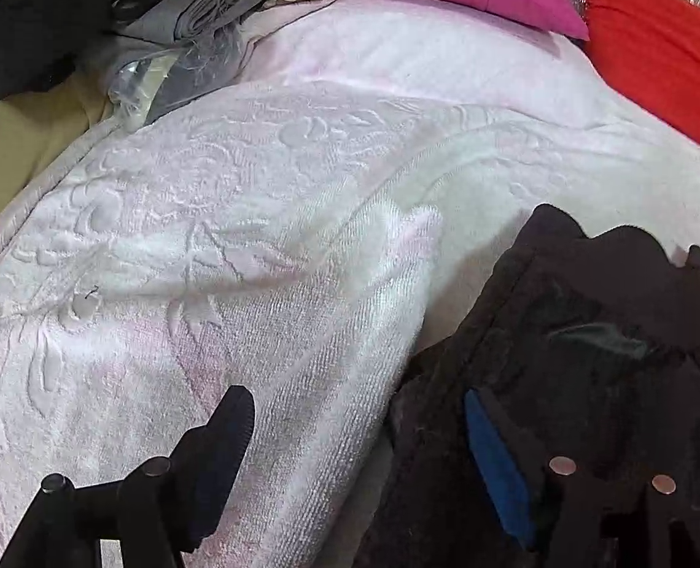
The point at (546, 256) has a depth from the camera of 6.7 inches.
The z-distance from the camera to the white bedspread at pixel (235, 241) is 8.7 inches.
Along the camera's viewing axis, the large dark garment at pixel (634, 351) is 5.5 inches out.
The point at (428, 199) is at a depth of 9.0 inches.
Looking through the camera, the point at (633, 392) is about 5.0 inches away.
